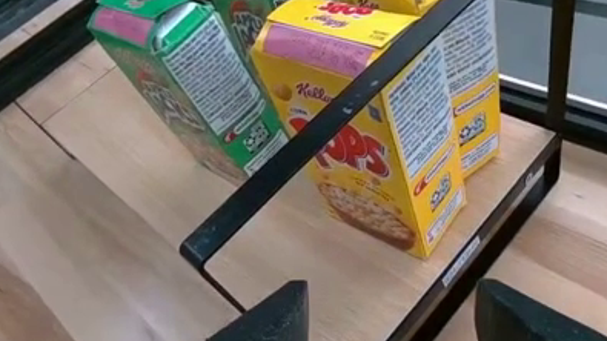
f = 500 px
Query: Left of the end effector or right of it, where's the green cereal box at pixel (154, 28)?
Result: Left, judging by the image.
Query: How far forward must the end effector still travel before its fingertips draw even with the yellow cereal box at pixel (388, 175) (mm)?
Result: 119 millimeters in the pointing direction.
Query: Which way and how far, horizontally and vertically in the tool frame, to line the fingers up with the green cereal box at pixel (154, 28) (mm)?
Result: You'd move 105 millimeters left and 55 millimeters up.
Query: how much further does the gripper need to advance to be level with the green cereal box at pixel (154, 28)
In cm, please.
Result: Estimated 16.0 centimeters.
